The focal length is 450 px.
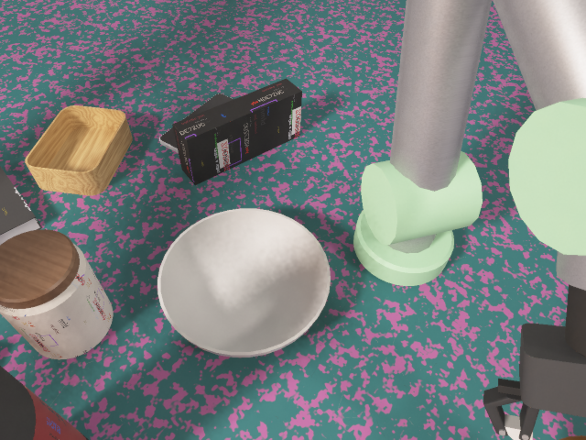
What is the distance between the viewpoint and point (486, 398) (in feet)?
1.11

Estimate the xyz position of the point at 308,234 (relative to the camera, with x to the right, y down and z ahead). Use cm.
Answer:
(1.7, 1.6, 50.7)

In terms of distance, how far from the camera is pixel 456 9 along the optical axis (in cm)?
34.7

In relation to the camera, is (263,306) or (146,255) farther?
(146,255)

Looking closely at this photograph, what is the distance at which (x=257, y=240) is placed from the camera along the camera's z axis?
53.9cm

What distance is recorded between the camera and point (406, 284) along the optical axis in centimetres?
52.1

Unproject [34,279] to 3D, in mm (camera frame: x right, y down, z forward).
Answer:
(-218, 50, 383)

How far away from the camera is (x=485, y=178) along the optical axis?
0.65 m

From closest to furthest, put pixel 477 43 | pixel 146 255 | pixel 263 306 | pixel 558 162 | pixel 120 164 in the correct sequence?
pixel 558 162, pixel 477 43, pixel 263 306, pixel 146 255, pixel 120 164

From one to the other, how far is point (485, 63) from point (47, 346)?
82.3 cm

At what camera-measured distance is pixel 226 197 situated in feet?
1.99

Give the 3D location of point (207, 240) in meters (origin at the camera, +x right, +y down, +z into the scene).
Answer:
(-0.099, 0.024, 0.525)

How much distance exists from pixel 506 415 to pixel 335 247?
267 millimetres

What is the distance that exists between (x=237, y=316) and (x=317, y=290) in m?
0.09

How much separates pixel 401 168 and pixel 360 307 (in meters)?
0.16

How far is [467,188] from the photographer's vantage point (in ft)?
1.49

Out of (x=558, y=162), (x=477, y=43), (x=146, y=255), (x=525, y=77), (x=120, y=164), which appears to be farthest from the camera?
(x=120, y=164)

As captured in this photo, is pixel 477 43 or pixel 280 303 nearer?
pixel 477 43

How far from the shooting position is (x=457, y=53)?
367mm

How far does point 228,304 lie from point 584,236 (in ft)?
1.15

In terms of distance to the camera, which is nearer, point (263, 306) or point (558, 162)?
point (558, 162)

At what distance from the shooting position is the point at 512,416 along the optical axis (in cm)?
34.2

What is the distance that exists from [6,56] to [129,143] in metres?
0.35
